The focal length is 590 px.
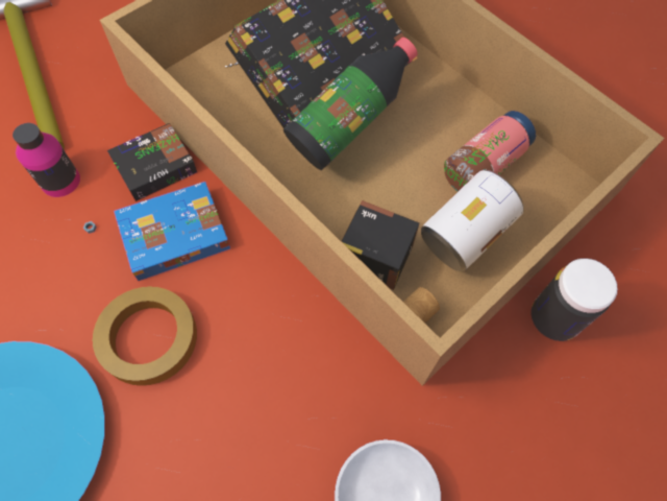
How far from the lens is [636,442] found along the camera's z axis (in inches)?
25.76

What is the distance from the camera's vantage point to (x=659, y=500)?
627mm

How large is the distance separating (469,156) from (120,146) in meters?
0.459

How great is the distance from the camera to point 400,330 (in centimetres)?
61.7

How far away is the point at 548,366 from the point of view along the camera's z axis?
0.692 metres

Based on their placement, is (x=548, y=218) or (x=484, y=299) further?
(x=548, y=218)

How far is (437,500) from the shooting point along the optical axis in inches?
23.65

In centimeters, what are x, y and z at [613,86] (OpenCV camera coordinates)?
(43.1, -25.3, 89.1)

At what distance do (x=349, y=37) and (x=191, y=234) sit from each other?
1.112 ft

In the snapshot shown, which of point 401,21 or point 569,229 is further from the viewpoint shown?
point 401,21

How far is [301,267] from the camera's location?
2.449 feet

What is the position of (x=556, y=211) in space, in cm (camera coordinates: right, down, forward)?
(30.1, -5.3, 78.5)

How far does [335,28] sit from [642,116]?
0.477 metres

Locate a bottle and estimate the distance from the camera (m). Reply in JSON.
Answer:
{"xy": [349, 104], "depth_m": 0.708}

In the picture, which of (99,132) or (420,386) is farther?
(99,132)

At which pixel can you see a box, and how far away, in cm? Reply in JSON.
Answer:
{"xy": [171, 231], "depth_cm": 73.6}

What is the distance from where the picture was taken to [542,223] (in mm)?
776

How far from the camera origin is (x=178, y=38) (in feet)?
2.824

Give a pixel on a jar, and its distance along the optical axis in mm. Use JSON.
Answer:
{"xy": [573, 300], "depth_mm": 615}

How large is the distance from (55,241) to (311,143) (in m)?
0.349
